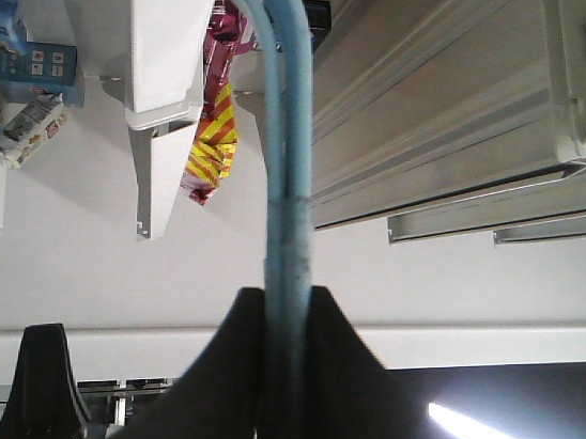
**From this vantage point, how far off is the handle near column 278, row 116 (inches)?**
3.9

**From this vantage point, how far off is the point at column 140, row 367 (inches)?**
49.8

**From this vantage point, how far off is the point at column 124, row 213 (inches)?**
50.4

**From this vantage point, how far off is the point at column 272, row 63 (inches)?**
3.8

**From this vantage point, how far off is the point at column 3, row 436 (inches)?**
13.8

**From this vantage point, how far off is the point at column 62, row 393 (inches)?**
14.6

